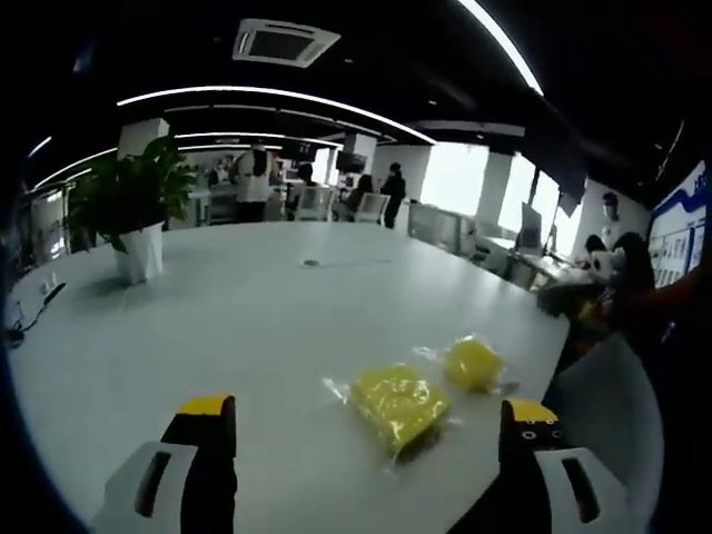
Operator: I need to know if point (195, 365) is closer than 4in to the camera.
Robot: no
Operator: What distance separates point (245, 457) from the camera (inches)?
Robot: about 6.0in
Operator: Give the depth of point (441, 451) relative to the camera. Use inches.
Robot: about 7.7in
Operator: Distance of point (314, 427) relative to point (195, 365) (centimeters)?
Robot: about 17.3cm
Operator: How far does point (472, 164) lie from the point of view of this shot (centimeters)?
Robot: about 433.4cm
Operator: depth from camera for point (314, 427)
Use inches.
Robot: about 8.1in
